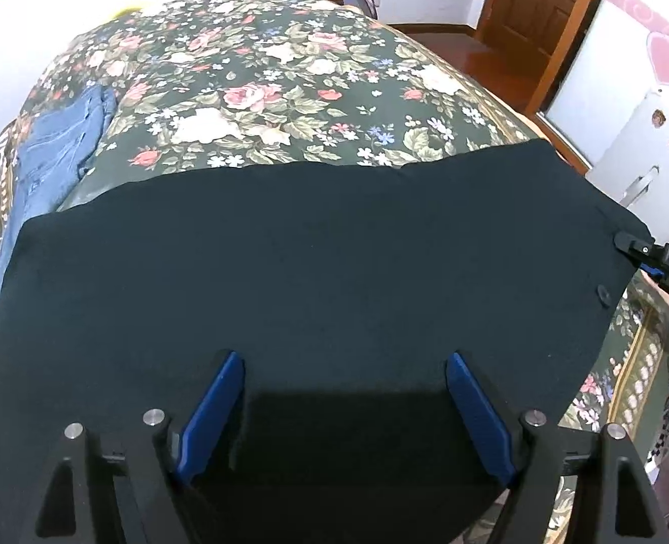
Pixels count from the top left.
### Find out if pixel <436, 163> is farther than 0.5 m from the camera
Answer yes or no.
no

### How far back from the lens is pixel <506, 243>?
The camera is 0.176 m from pixel <506, 243>.

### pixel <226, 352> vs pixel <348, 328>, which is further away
It's pixel <348, 328>.

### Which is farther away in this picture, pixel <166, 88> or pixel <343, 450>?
Farther: pixel <166, 88>

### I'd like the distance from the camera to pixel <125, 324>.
Estimated at 0.111 m.

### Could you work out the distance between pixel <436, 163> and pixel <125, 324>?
About 0.228 m apart.

